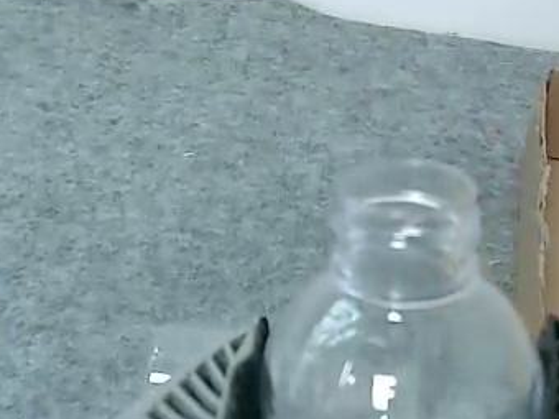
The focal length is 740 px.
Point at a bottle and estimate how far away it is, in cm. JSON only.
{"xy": [403, 400], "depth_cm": 10.6}
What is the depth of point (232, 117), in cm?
40.9
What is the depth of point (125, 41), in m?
0.45
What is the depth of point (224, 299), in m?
0.32
